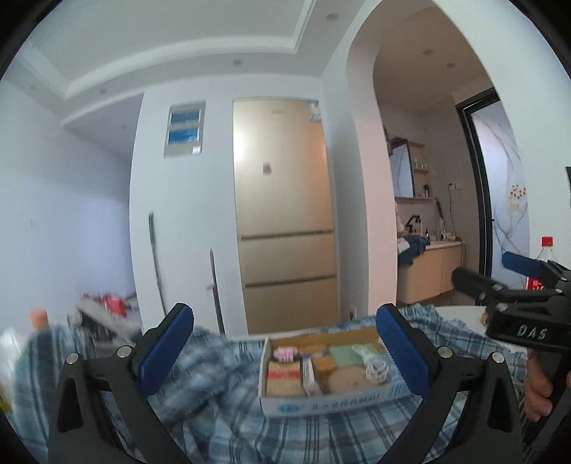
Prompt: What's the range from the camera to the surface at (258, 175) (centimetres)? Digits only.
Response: 111.3

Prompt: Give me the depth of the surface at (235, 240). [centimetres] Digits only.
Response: 160.4

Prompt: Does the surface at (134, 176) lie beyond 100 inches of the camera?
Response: no

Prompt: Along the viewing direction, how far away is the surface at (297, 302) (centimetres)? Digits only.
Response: 115.9

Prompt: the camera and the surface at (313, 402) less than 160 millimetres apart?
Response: no

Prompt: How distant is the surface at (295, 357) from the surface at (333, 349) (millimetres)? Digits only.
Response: 78

